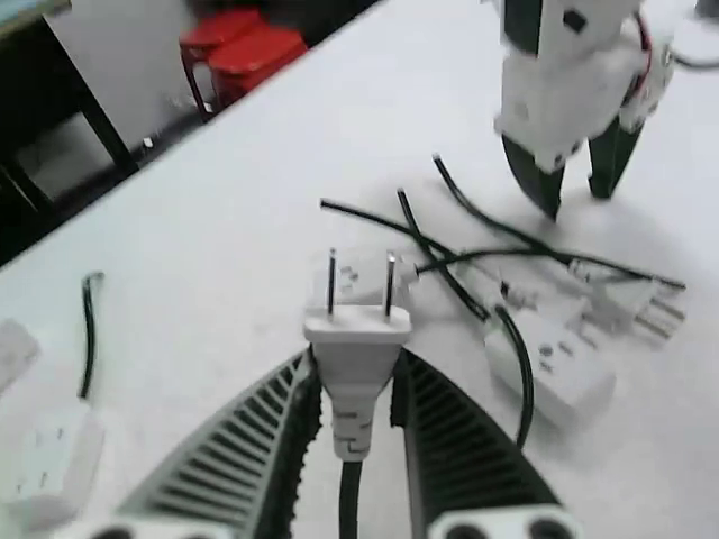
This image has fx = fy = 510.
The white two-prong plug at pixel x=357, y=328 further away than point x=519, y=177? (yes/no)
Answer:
no
